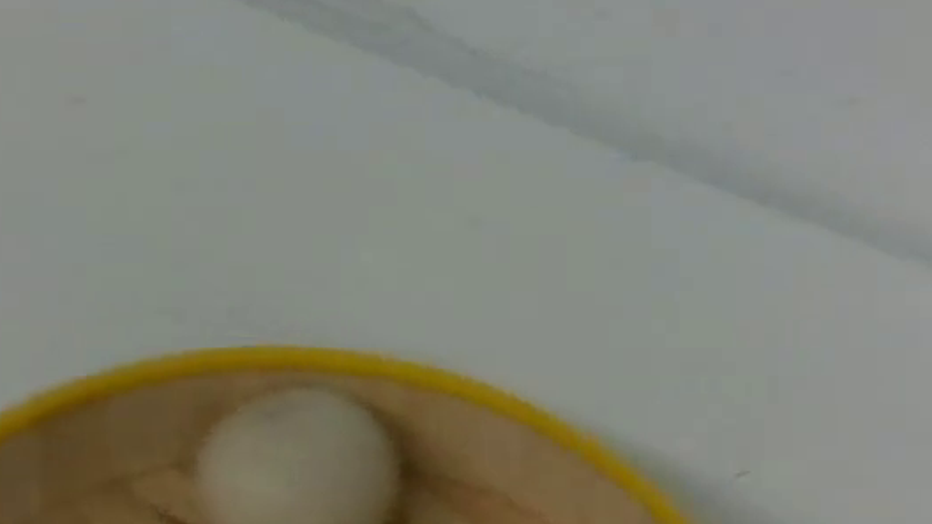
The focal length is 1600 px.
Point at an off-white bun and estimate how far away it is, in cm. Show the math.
Position in the image: (299, 457)
Endpoints: (202, 513), (395, 449)
Size in pixels = √((395 - 202)² + (513 - 449)²) = 203 px
Actual size ≈ 5.2 cm
Distance = focal length · actual size / size in pixels = 1600 · 5.2 / 203 = 41.0 cm
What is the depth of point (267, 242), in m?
0.57
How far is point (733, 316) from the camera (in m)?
0.55
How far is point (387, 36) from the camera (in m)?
0.67
